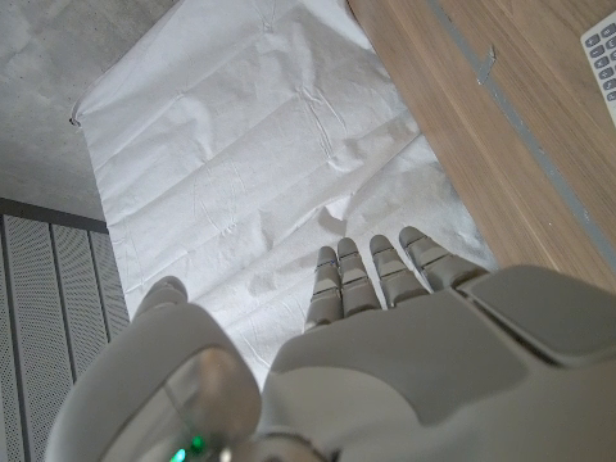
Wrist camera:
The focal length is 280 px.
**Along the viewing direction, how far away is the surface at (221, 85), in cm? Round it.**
81 cm

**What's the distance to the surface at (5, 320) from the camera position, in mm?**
1002 mm

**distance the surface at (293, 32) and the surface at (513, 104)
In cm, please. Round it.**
62 cm

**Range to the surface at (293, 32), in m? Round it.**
0.77 m

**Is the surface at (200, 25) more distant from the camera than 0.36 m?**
Yes

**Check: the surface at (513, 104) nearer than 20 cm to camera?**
No

